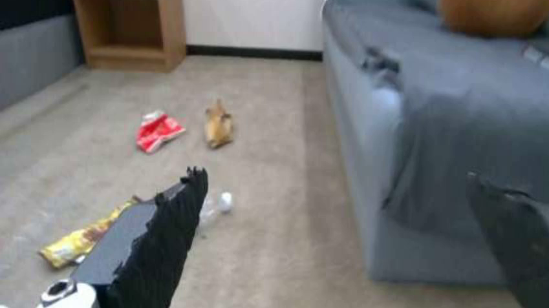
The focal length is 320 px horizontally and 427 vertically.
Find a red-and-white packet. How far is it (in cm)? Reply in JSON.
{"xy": [160, 128], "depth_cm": 104.9}
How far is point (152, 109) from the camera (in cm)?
123.3
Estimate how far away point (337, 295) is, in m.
0.60
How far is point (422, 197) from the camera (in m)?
0.48
